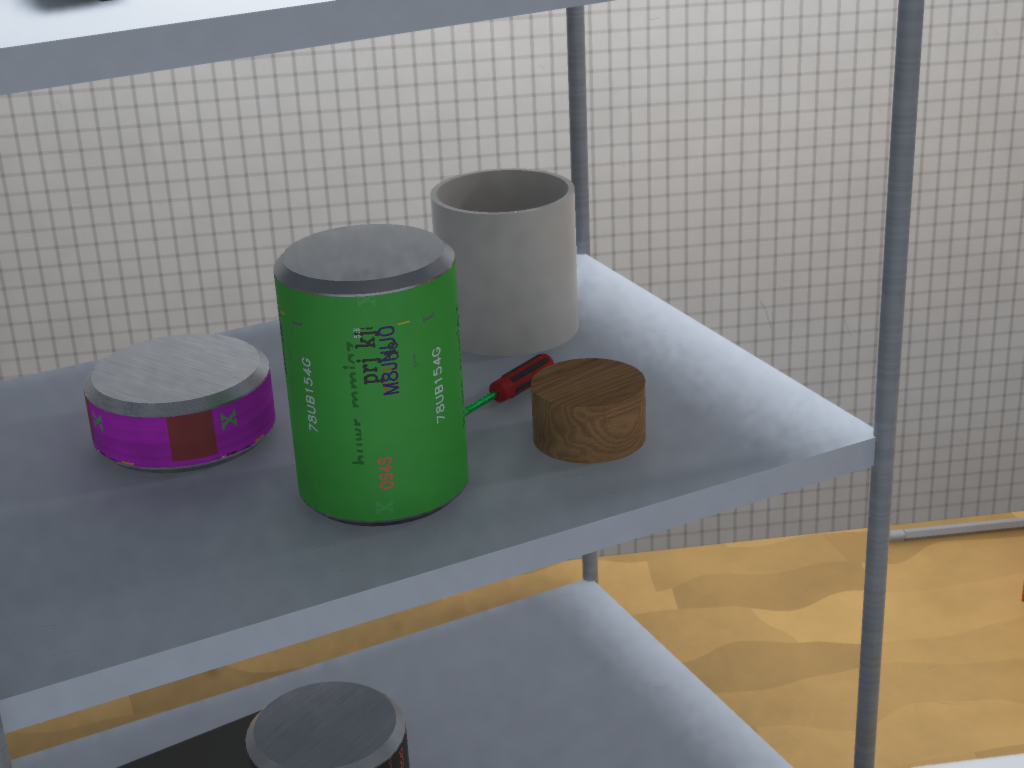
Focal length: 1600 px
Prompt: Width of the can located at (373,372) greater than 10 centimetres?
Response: no

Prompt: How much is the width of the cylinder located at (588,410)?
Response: 5.0 centimetres

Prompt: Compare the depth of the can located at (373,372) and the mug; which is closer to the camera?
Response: the can

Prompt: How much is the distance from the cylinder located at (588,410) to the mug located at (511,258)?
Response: 12.7 centimetres

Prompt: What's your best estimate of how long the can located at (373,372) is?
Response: 12.6 centimetres

